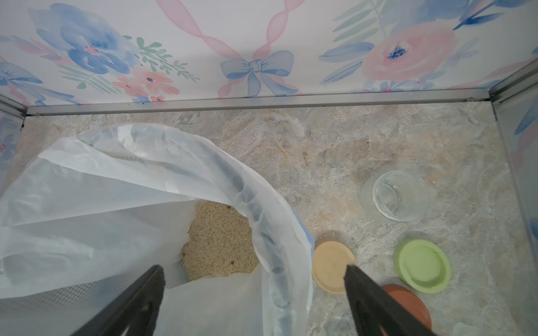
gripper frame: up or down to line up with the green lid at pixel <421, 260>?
down
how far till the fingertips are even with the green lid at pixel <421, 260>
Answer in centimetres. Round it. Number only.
17
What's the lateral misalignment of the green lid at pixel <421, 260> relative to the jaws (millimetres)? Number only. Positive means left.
-286
